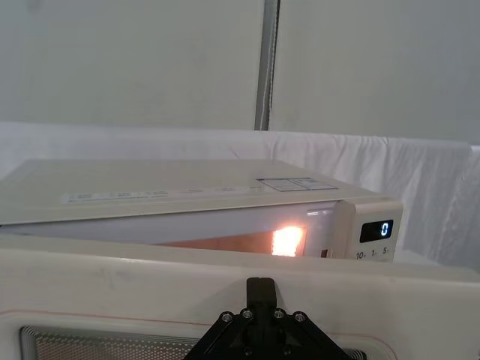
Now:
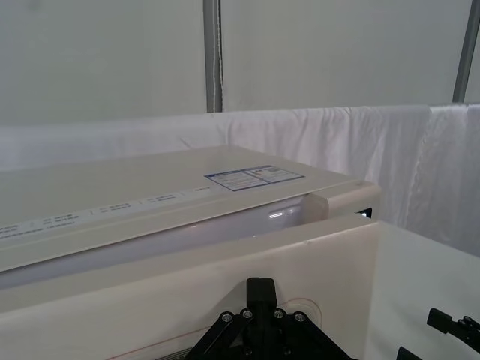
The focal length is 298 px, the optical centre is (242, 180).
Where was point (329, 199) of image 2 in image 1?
[357, 205]
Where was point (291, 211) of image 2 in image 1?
[325, 212]
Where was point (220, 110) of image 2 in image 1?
[266, 129]
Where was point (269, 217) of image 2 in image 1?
[307, 214]
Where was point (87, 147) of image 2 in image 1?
[157, 148]
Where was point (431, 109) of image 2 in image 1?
[472, 147]
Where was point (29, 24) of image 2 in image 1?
[121, 46]
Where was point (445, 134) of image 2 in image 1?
out of view
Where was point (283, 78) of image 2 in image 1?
[326, 105]
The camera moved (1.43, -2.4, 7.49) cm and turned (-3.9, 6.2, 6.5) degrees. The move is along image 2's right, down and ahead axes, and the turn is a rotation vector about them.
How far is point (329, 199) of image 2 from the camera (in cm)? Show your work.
Match in image 1: (357, 205)
Lens distortion: small
With the camera's turn undone = (357, 205) rotated by (3.9, -6.2, -6.5) degrees = (322, 173)
Shift in y = 173 − 199 = -26 px
Pixels from centre = 173 − 180 = -7 px
Depth = (focal length × move down − pixels from centre × move ahead) ÷ shift = (298 × (-2.4) − (-7) × 7.49) ÷ (-26) = (-715.2 − (-52.43)) ÷ (-26) = -662.77 ÷ (-26) = 25.5 cm
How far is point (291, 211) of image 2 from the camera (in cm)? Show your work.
Match in image 1: (325, 212)
Lens distortion: small
With the camera's turn undone = (325, 212) rotated by (3.9, -6.2, -6.5) degrees = (293, 184)
Shift in y = 184 − 211 = -27 px
Pixels from centre = 184 − 180 = 4 px
Depth = (focal length × move down − pixels from centre × move ahead) ÷ shift = (298 × (-2.4) − 4 × 7.49) ÷ (-27) = (-715.2 − 29.96) ÷ (-27) = -745.16 ÷ (-27) = 27.6 cm
